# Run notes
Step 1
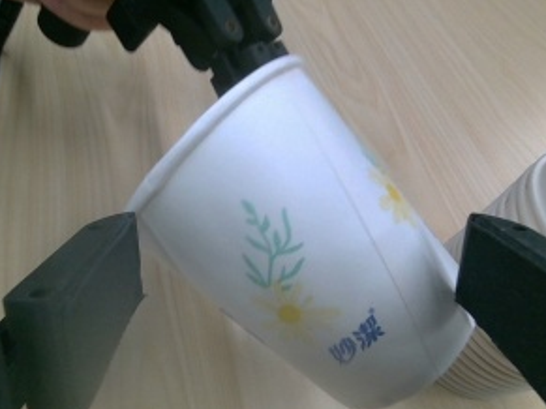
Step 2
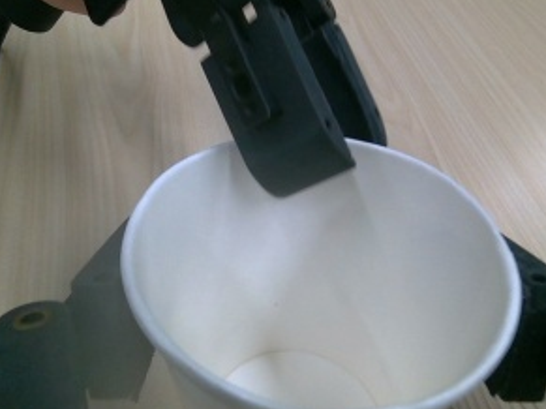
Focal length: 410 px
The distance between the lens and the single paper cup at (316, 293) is 105 mm.
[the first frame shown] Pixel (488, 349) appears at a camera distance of 164 mm.
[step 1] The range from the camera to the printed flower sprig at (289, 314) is 94 mm.
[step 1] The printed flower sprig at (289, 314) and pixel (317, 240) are 19 mm apart.
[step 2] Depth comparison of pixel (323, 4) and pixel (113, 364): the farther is pixel (323, 4).
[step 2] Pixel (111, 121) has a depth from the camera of 229 mm.
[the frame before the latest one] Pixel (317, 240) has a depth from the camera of 88 mm.
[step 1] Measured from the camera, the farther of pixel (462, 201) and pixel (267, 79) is pixel (462, 201).
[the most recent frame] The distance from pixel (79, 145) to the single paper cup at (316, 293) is 168 mm.
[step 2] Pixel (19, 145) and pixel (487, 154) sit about 290 mm from each other.
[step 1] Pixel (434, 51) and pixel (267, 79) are 340 mm apart.
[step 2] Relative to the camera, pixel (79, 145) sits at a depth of 215 mm.
